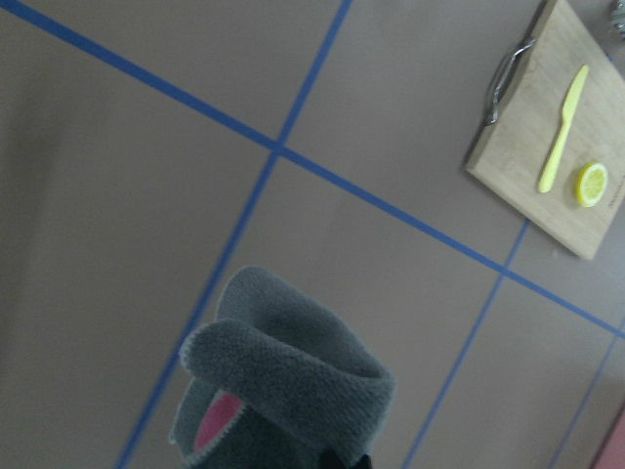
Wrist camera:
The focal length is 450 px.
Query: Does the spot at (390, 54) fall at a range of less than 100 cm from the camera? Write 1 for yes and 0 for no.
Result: 1
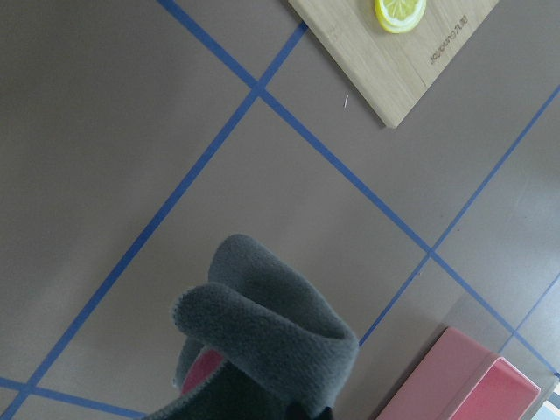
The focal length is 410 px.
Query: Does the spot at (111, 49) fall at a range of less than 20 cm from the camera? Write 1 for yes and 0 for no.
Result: 0
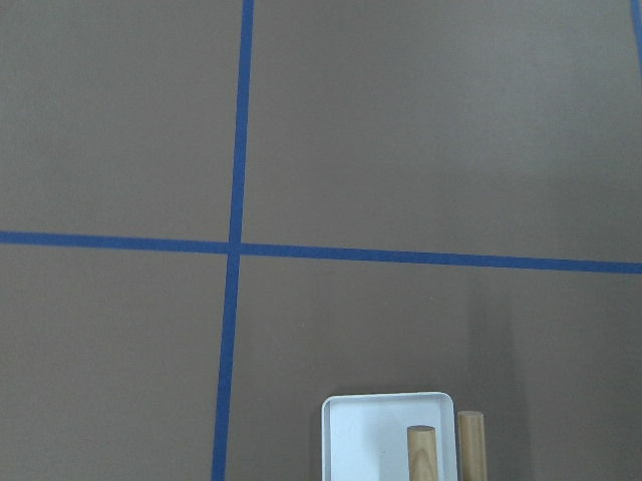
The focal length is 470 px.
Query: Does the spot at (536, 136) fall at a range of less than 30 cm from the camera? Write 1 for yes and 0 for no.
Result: 0
